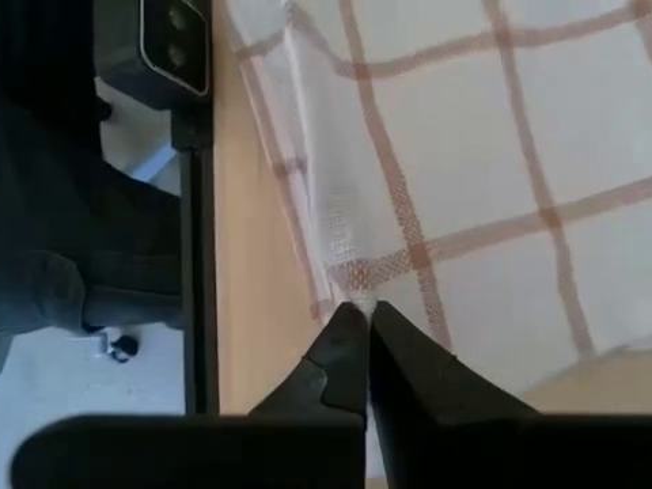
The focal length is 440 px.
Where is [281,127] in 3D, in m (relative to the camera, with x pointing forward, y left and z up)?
(0.204, 0.020, 0.054)

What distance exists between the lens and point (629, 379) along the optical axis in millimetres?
163

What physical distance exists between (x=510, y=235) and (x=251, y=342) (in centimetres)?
12.6

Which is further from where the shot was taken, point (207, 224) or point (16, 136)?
point (16, 136)

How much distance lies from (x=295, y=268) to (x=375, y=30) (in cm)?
11.0

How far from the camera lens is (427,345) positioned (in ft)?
0.250

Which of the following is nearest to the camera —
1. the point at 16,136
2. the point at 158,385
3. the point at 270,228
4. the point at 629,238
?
the point at 629,238

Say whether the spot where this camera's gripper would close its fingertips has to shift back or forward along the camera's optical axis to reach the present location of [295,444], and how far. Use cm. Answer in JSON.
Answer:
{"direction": "back", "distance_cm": 7.5}

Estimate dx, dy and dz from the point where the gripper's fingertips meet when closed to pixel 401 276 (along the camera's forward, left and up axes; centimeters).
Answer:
(6.6, -1.9, 0.6)

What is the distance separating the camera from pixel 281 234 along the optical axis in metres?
0.209

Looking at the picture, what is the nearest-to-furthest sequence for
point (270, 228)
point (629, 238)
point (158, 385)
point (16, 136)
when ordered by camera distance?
point (629, 238), point (270, 228), point (16, 136), point (158, 385)

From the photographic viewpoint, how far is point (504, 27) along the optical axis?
6.99 inches

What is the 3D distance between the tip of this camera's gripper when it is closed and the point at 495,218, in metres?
0.092

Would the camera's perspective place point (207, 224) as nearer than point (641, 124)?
No

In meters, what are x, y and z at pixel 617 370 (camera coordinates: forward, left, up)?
(0.164, -0.110, -0.048)

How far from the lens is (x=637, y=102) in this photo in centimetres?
16.4

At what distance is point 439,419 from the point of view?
2.25 inches

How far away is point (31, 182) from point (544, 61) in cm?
46.0

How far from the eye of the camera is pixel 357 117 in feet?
0.611

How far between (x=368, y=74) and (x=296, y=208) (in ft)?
0.216

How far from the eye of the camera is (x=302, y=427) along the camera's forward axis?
34 millimetres

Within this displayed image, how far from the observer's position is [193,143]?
0.732 feet

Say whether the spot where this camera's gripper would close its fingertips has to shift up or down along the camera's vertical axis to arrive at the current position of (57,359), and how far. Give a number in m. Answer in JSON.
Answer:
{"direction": "down", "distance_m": 0.270}

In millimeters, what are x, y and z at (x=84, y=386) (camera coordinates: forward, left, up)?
(1070, 589, -347)

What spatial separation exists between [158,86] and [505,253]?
0.162 m

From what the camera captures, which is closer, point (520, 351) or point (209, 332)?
point (520, 351)

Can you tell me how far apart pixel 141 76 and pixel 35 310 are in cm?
37.3
